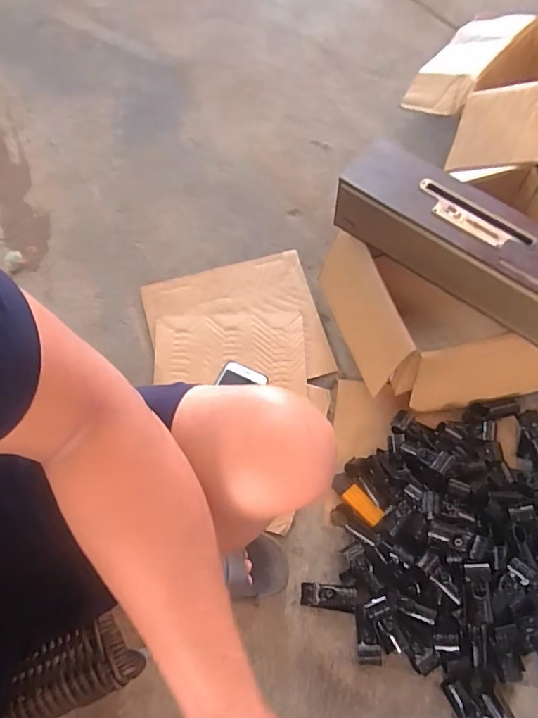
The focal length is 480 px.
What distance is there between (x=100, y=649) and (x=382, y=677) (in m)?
0.395

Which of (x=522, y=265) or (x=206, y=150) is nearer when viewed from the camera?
(x=522, y=265)

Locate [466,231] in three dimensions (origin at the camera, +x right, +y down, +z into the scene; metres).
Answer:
(0.272, -0.158, 0.711)

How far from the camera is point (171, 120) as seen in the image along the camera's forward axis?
1178mm

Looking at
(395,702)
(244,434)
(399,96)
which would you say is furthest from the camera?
(399,96)

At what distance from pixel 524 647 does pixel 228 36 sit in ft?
4.556

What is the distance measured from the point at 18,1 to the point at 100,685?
1610 millimetres

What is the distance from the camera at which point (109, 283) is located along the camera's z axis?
3.168ft

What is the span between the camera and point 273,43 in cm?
126.9

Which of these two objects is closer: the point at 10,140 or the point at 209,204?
the point at 209,204

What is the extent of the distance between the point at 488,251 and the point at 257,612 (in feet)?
1.960

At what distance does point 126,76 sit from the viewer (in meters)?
1.274

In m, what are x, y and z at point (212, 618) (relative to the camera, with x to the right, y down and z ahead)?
(-0.037, 0.171, 0.280)

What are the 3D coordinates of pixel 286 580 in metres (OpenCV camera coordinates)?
(0.026, 0.331, 0.644)

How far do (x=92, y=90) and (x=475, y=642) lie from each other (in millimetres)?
1360

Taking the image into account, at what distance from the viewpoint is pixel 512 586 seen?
58.2cm

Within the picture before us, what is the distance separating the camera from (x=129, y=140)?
114.9 cm

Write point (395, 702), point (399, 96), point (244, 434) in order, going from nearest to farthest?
point (244, 434)
point (395, 702)
point (399, 96)

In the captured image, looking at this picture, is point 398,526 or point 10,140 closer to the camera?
point 398,526

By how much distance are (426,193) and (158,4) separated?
3.278 feet

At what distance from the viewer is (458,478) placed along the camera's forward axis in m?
0.696

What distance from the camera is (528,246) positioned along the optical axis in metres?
0.694

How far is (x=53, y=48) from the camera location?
1381 mm
